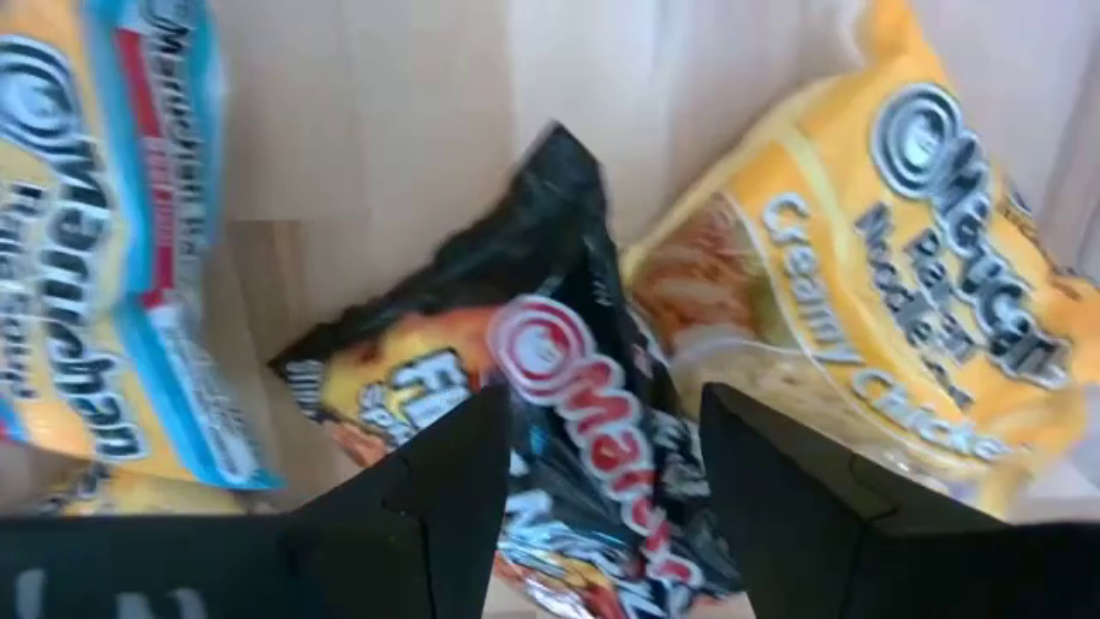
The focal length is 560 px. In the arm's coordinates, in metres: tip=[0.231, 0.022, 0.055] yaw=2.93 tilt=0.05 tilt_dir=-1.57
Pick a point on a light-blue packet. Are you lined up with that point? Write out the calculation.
Light-blue packet: pixel (103, 294)
Spot straight below the gripper: (616, 385)
Offset right in the image ~ -0.108 m
Offset up in the image ~ 0.019 m
Image right, in the arm's axes = (cos(yaw), sin(yaw)) = (cos(2.93), sin(2.93)) = (-0.978, 0.210)
Image up, in the arm's axes = (-sin(yaw), cos(yaw)) = (-0.210, -0.978)
Move = offset right * image right + offset up * image up = -0.108 * (-0.978, 0.210) + 0.019 * (-0.210, -0.978) = (0.102, -0.041) m
Target = tip + move = (0.231, 0.022) + (0.102, -0.041) = (0.333, -0.019) m
Distance to move = sqrt(0.102**2 + (-0.041)**2) = 0.110 m
Lined up (within 0.02 m)? 0.110 >= 0.02, so no
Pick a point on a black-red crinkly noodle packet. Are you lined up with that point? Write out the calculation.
Black-red crinkly noodle packet: pixel (550, 387)
Spot straight below the gripper: (616, 385)
Offset right in the image ~ -0.014 m
Offset up in the image ~ -0.001 m
Image right, in the arm's axes = (cos(yaw), sin(yaw)) = (cos(2.93), sin(2.93)) = (-0.978, 0.210)
Image up, in the arm's axes = (-sin(yaw), cos(yaw)) = (-0.210, -0.978)
Move = offset right * image right + offset up * image up = -0.014 * (-0.978, 0.210) + (-0.001) * (-0.210, -0.978) = (0.014, -0.002) m
Target = tip + move = (0.231, 0.022) + (0.014, -0.002) = (0.245, 0.020) m
Distance to move = sqrt(0.014**2 + (-0.002)**2) = 0.014 m
Lined up (within 0.02 m)? 0.014 < 0.02, so yes
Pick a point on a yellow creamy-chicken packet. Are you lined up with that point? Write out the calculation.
Yellow creamy-chicken packet: pixel (860, 301)
Spot straight below the gripper: (616, 385)
Offset right in the image ~ 0.055 m
Offset up in the image ~ 0.015 m
Image right, in the arm's axes = (cos(yaw), sin(yaw)) = (cos(2.93), sin(2.93)) = (-0.978, 0.210)
Image up, in the arm's axes = (-sin(yaw), cos(yaw)) = (-0.210, -0.978)
Move = offset right * image right + offset up * image up = 0.055 * (-0.978, 0.210) + 0.015 * (-0.210, -0.978) = (-0.057, -0.003) m
Target = tip + move = (0.231, 0.022) + (-0.057, -0.003) = (0.174, 0.019) m
Distance to move = sqrt((-0.057)**2 + (-0.003)**2) = 0.057 m
Lined up (within 0.02 m)? 0.057 >= 0.02, so no
